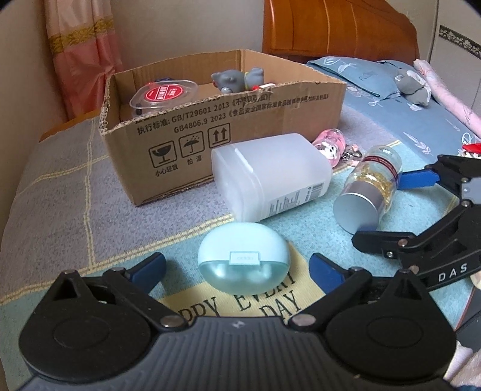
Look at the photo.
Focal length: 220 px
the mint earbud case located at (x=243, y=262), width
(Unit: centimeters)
Something like 5.8 cm.
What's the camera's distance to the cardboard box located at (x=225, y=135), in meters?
Maybe 0.180 m.
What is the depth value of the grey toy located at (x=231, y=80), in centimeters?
About 27.0 cm from the camera.
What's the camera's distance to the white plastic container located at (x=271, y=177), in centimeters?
It's 15.3 cm away.
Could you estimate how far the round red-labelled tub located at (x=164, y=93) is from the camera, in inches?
Maybe 8.4 in.
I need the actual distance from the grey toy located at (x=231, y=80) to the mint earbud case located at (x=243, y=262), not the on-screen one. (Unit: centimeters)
Looks like 24.4 cm.
